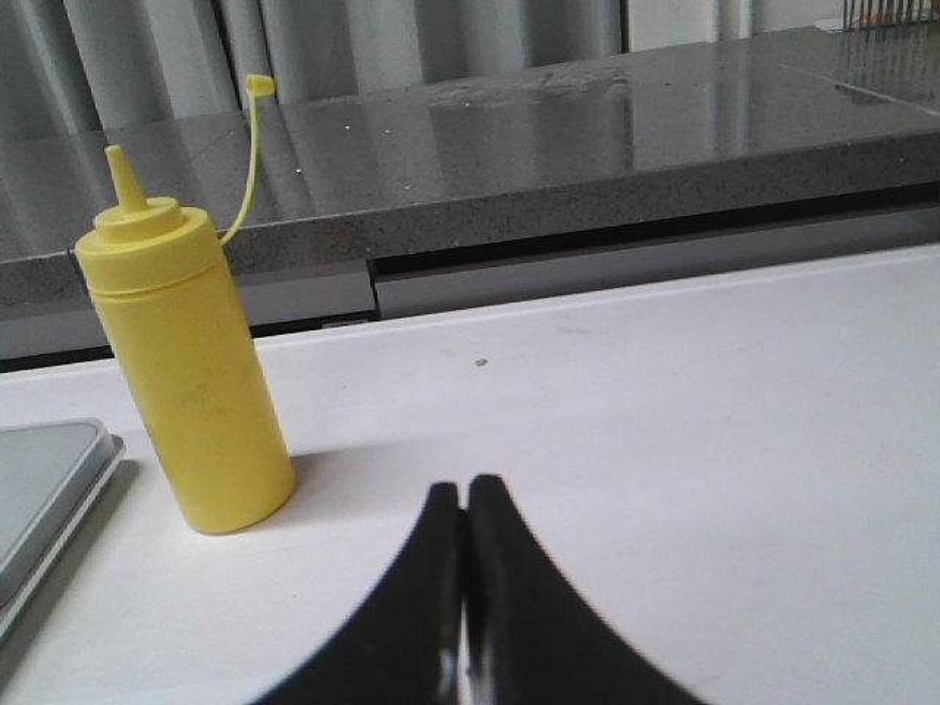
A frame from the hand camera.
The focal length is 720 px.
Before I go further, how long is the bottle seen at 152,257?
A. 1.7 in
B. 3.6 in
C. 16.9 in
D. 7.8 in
D. 7.8 in

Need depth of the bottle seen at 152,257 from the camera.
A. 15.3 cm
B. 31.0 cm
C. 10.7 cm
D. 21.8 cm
B. 31.0 cm

